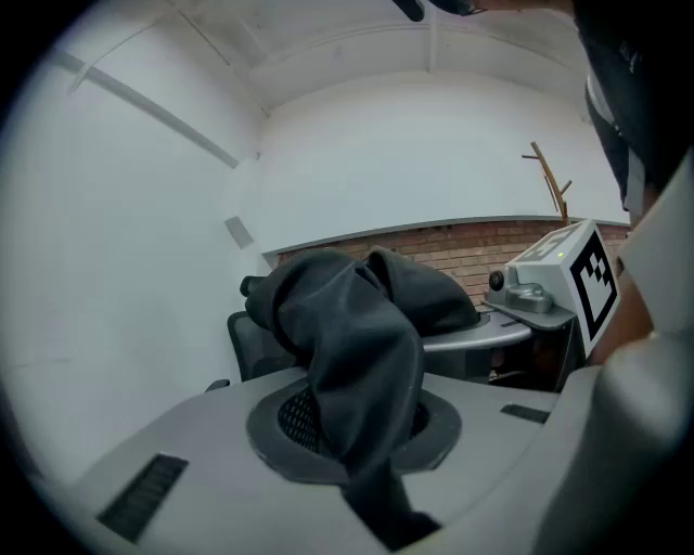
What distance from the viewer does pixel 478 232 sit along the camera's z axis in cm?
85.9

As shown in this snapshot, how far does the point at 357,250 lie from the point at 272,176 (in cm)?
90.9

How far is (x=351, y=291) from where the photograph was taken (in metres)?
0.088

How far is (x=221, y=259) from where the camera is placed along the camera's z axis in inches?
36.06

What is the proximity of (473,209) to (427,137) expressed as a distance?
1.893 feet

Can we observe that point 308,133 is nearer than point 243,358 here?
No

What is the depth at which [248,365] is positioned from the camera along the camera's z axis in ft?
2.724

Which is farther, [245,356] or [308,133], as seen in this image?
[308,133]

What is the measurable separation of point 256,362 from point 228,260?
69.6cm

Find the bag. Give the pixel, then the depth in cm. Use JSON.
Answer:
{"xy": [359, 368], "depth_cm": 7.3}

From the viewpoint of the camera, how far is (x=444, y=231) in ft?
3.018

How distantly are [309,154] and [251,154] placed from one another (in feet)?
1.925

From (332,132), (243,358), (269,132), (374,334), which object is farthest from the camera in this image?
(269,132)

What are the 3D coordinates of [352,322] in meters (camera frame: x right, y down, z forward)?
(0.002, 0.022, 0.076)

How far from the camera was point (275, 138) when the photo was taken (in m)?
1.152

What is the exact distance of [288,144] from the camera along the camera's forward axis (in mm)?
1099

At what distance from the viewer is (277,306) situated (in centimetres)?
9.6

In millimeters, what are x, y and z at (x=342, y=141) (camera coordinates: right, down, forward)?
(-47, -965, 969)
